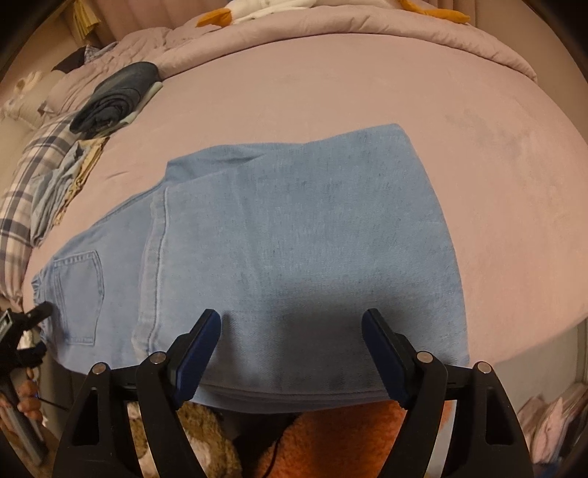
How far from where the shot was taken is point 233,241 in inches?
5.90

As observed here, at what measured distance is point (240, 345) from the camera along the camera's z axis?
125 mm

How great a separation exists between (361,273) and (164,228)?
155 mm

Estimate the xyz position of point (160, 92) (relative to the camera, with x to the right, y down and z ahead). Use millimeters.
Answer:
(-332, -398, 389)

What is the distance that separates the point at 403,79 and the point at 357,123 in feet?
0.489

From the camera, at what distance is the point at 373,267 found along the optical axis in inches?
5.14

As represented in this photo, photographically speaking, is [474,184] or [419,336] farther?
[474,184]

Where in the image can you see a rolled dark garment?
(113, 99)

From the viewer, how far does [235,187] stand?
163mm

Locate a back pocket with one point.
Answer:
(79,294)

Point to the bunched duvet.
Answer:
(367, 33)

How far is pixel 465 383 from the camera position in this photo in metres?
0.054

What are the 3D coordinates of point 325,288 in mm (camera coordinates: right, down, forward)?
(19, 21, 130)

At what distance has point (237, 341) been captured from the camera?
12.6 centimetres

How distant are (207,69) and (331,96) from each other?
38.4 cm

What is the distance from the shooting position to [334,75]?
0.244 meters

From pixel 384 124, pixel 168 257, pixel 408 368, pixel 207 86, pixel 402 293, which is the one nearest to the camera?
pixel 408 368

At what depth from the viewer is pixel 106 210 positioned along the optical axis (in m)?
0.224

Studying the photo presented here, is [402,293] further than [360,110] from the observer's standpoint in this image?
No

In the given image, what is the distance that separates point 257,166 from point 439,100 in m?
0.246
